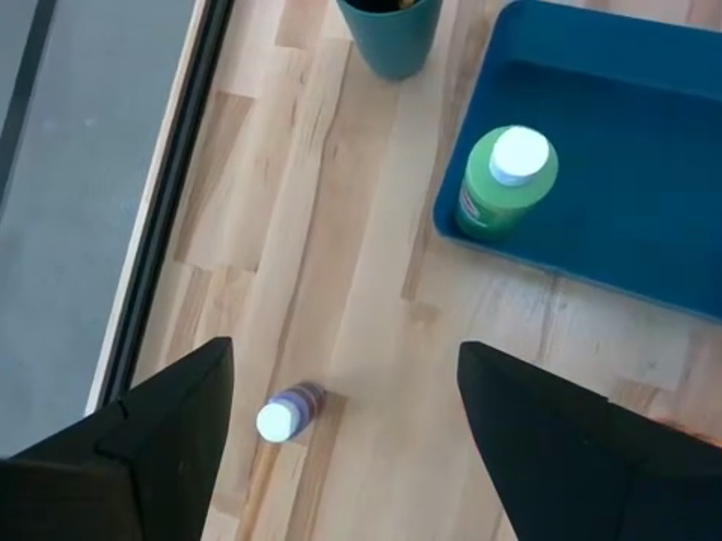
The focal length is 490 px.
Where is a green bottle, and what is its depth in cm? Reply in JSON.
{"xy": [514, 163], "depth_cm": 25.3}
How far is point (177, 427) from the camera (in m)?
0.073
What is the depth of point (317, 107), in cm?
45.3
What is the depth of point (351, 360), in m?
0.428
